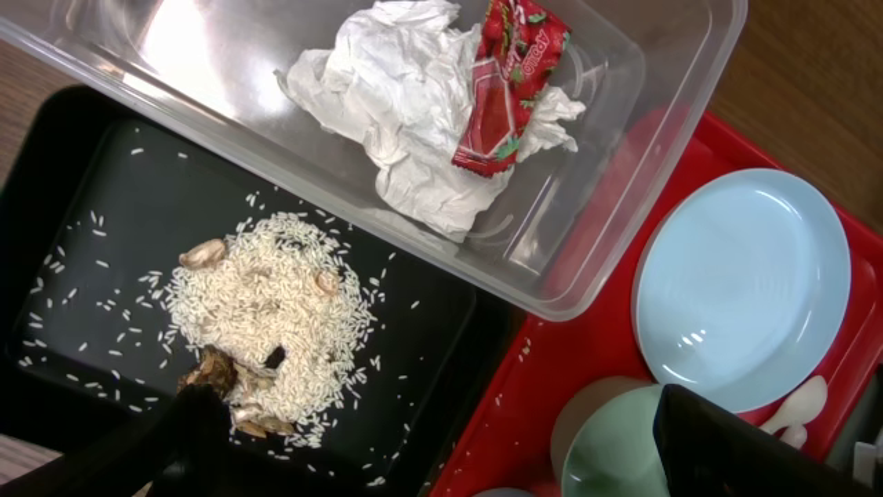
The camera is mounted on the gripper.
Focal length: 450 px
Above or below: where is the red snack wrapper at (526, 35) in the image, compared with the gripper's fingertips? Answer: Above
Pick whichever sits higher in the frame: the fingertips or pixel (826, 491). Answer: The fingertips
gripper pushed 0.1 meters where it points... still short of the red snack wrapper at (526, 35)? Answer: Yes
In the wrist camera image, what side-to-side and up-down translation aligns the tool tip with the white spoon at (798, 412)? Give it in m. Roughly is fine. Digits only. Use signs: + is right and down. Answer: +0.30, +0.21
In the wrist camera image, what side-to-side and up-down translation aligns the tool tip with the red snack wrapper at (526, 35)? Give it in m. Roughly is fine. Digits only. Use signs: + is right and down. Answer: +0.05, -0.07
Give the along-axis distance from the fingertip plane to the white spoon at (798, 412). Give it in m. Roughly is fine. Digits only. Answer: 0.20
